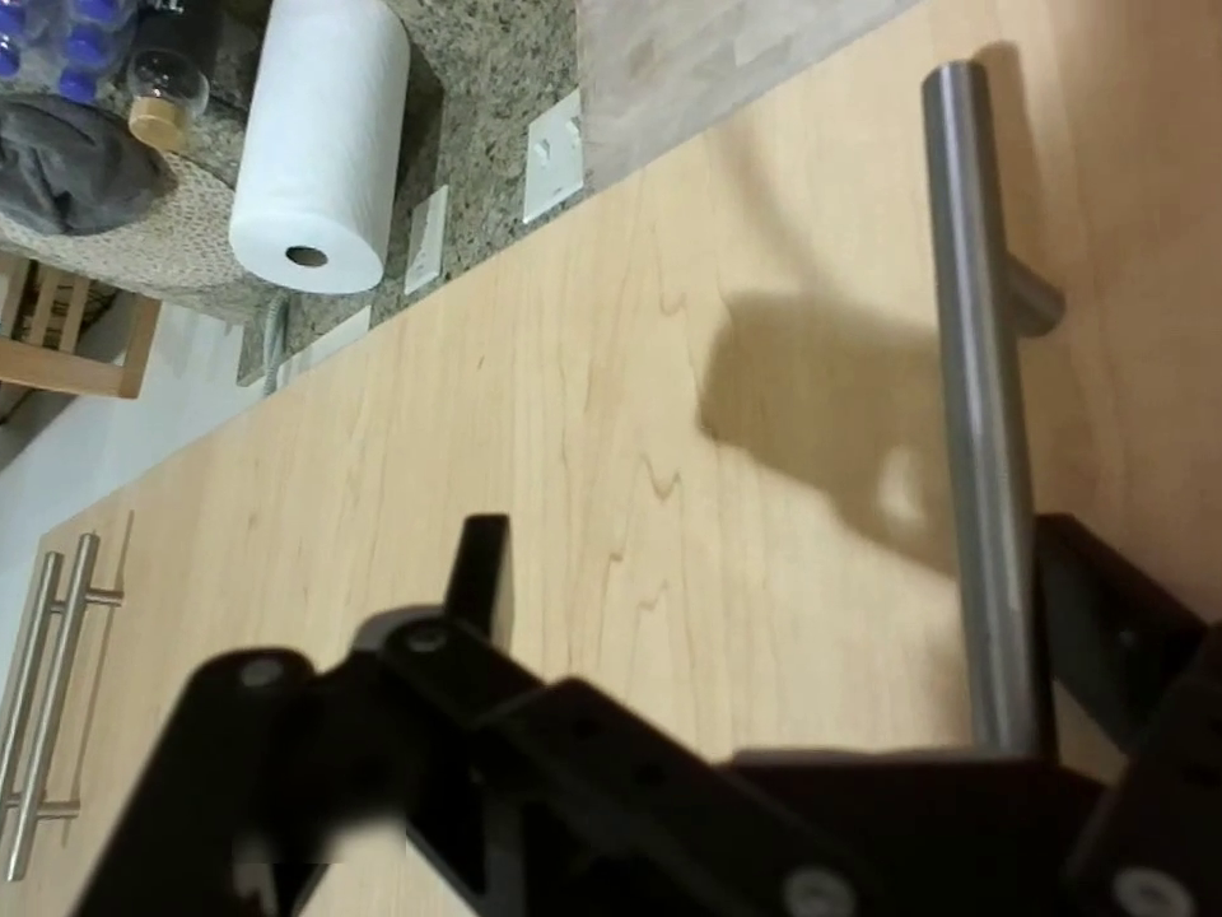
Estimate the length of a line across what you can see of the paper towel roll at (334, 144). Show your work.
Actual size ≈ 15.1 cm
Opposite edges: (246, 134), (397, 152)
Size in pixels = √((397 − 246)² + (152 − 134)²) = 152 px
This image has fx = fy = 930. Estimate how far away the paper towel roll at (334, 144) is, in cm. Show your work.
Depth = focal length × actual size / size in pixels = 930 × 15.1 / 152 = 92.4 cm
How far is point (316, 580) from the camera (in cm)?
37.6
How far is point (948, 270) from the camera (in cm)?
15.3
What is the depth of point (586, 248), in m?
0.288
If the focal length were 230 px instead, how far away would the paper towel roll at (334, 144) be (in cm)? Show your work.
Depth = focal length × actual size / size in pixels = 230 × 15.1 / 152 = 22.8 cm
